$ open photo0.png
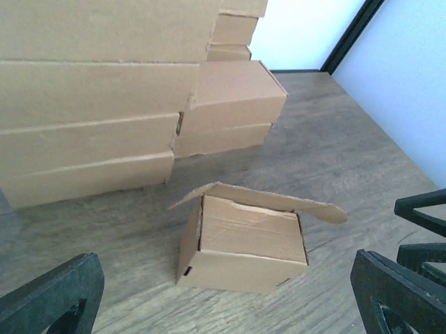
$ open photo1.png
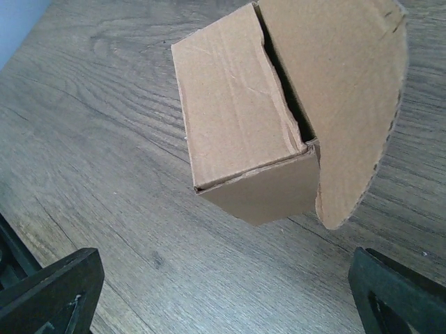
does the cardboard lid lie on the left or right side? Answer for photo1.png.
right
